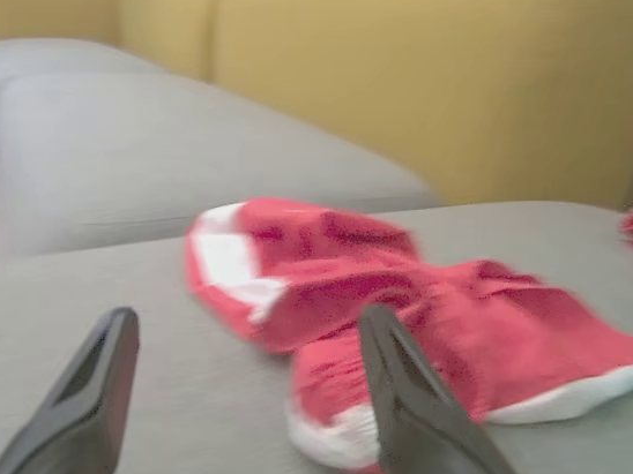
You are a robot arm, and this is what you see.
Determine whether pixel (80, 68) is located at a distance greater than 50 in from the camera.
yes
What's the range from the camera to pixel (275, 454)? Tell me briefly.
The camera depth at pixel (275, 454) is 9.1 in.
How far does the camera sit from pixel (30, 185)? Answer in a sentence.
The distance between the camera and pixel (30, 185) comes out to 27.3 in.
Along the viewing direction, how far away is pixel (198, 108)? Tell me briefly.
Pixel (198, 108) has a depth from the camera of 40.6 in.
